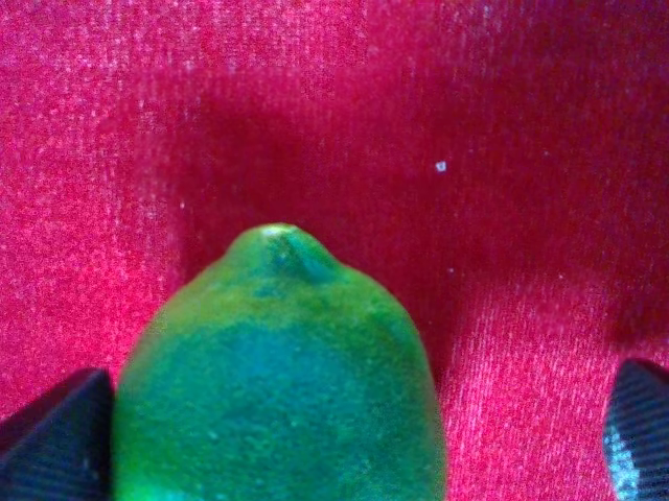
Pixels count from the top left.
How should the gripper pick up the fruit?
Close the fingers gently around its sides so that it isn't squashed or bruised.

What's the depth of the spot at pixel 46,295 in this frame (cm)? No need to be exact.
Close to 16cm.

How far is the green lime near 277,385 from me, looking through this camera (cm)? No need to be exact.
Somewhere near 10cm.

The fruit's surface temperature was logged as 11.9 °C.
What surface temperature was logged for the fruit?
11.9 °C

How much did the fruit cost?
Can't tell from the photo

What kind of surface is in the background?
A red, fabric-like surface

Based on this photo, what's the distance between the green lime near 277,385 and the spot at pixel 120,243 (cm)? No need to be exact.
Roughly 7cm.

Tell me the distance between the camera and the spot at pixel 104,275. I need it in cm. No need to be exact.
The depth is 15cm.

